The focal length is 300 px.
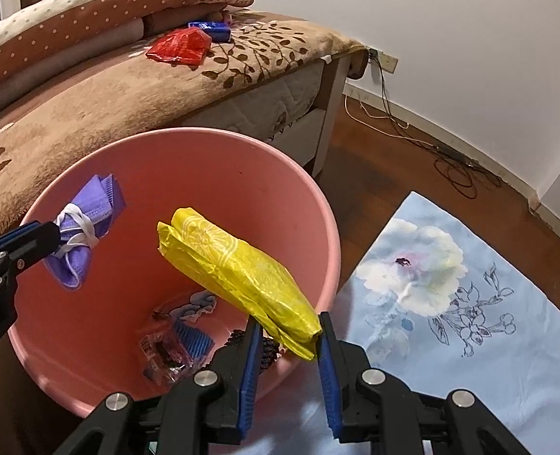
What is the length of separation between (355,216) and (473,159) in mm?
894

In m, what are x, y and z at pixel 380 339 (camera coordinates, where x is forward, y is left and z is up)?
(0.163, -0.061, -0.068)

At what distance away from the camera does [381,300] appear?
18.2 cm

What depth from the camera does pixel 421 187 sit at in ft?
3.602

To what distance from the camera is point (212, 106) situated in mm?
404

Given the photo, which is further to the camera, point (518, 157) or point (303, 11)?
point (303, 11)

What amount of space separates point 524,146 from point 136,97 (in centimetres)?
161.5

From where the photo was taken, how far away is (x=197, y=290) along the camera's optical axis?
1.190ft

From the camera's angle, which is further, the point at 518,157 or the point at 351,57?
the point at 518,157

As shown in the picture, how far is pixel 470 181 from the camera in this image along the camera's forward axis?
3.862 feet

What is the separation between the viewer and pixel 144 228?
10.82 inches

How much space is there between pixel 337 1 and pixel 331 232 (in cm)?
159.5

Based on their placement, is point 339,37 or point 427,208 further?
point 339,37

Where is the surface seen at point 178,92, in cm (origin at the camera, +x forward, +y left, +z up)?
(35.0, 13.6, 18.2)

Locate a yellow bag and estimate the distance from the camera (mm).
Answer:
(240, 269), 117 mm

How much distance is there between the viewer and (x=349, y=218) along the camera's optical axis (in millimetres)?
953

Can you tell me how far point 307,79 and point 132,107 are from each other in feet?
1.443

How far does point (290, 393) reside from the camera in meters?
0.140
